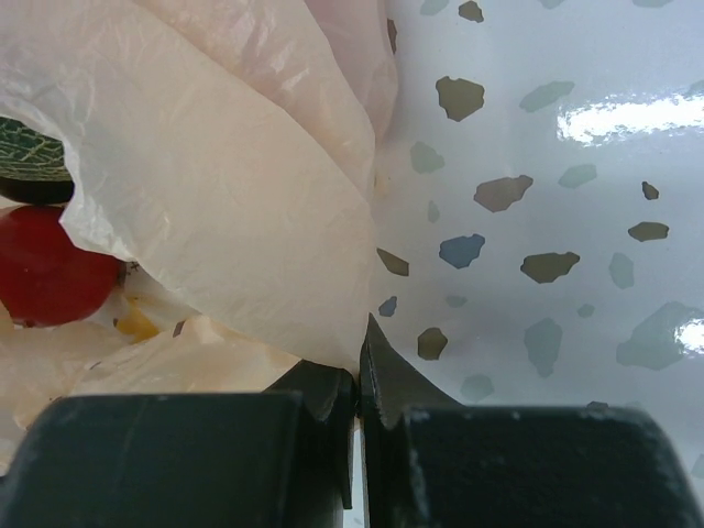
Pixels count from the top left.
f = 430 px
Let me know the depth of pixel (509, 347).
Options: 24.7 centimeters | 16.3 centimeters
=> 16.3 centimeters
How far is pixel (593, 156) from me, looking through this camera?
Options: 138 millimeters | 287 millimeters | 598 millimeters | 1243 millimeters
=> 138 millimeters
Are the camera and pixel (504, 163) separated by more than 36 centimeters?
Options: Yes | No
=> No
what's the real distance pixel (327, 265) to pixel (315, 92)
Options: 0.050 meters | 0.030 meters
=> 0.050 meters
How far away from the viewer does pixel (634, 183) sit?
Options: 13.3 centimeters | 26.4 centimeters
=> 13.3 centimeters
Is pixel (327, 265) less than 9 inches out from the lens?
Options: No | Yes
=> Yes
